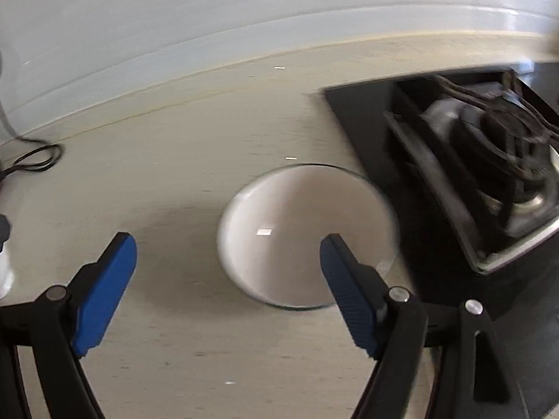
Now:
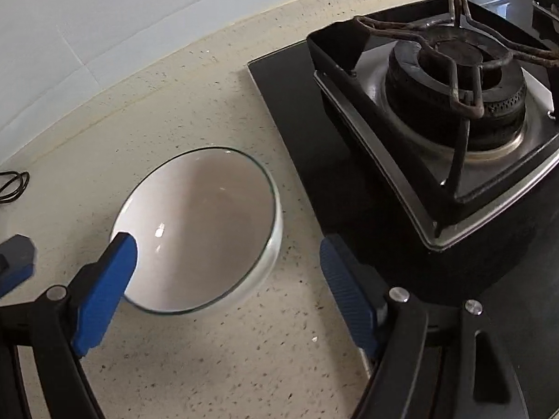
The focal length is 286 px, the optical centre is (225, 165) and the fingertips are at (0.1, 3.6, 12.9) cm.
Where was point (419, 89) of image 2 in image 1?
[480, 148]
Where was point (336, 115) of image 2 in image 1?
[400, 151]
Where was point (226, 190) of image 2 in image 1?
[335, 205]
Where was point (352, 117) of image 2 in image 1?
[420, 156]
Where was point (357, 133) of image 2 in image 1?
[420, 170]
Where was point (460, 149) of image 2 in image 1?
[509, 199]
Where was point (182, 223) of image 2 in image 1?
[281, 227]
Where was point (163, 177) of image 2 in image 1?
[273, 183]
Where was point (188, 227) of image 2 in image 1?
[286, 232]
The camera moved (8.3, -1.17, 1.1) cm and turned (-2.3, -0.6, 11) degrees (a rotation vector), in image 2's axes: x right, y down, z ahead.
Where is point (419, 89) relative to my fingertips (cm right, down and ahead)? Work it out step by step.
Match in image 1: (480, 148)
Lens distortion: too large to triangulate
Depth by eye ≈ 15.9 cm
Right of the camera ≈ 13.4 cm
Down from the camera ≈ -5.2 cm
From the fingertips = (right, down, depth) - fingertips = (13.4, -5.2, 15.9) - (0.1, 3.6, 12.9) = (13.3, -8.8, 3.0) cm
If I closed now, would that point be between the fingertips? no
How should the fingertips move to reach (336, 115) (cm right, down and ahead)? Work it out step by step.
Match in image 1: (400, 151)
Lens distortion: too large to triangulate
Depth by eye ≈ 23.8 cm
Right of the camera ≈ 9.8 cm
Down from the camera ≈ -4.4 cm
From the fingertips = (right, down, depth) - fingertips = (9.8, -4.4, 23.8) - (0.1, 3.6, 12.9) = (9.7, -8.0, 10.9) cm
If I closed now, would that point be between the fingertips? no
